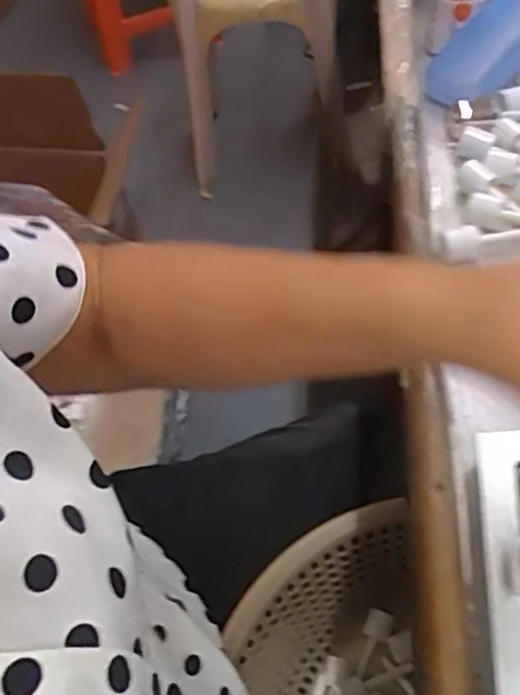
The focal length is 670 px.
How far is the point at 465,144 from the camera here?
1.488 ft

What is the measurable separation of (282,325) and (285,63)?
143.5cm

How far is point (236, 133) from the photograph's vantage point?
167.5cm

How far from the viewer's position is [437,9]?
0.509 meters

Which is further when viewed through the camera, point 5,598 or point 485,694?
point 485,694

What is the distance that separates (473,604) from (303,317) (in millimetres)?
157

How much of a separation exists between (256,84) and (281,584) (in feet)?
4.464

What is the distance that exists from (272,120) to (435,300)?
1.500 m

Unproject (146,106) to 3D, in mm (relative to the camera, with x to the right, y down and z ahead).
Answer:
(-319, -685, 1954)

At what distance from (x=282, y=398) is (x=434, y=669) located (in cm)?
45.6

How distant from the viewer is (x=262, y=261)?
26.8 centimetres

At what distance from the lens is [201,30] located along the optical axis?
4.488ft

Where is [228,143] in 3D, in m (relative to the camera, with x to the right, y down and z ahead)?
(-0.077, -0.514, 1.708)

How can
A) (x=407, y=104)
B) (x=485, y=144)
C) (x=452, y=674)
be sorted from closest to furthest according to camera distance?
1. (x=452, y=674)
2. (x=485, y=144)
3. (x=407, y=104)

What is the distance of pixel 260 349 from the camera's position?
26.6 centimetres

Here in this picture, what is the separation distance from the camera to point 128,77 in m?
1.932

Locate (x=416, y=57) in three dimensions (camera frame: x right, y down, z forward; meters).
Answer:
(0.131, -0.241, 0.551)

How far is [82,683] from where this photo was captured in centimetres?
20.4

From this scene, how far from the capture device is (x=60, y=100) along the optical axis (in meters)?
1.199

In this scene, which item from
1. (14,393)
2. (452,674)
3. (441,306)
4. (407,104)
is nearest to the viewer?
(441,306)

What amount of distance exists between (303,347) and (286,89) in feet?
4.775

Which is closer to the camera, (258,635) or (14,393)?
(14,393)

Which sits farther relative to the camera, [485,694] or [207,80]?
[207,80]
